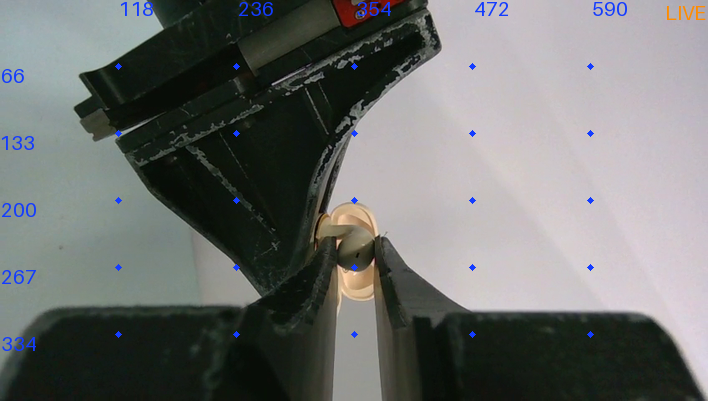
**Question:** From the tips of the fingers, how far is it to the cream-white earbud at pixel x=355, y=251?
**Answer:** 0.7 cm

